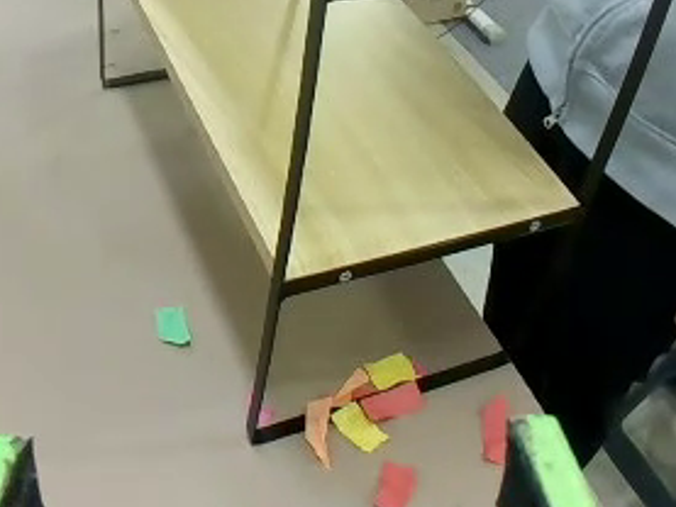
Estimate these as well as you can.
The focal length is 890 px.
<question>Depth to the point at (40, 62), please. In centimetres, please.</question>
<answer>80 cm.</answer>
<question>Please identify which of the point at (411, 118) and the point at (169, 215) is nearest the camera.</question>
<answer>The point at (411, 118).</answer>
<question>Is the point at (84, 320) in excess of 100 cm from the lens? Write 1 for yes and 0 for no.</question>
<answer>0</answer>
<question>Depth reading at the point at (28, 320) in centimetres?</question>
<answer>60 cm.</answer>
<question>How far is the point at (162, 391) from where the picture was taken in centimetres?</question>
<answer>58 cm.</answer>
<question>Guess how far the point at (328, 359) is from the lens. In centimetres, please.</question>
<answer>60 cm.</answer>
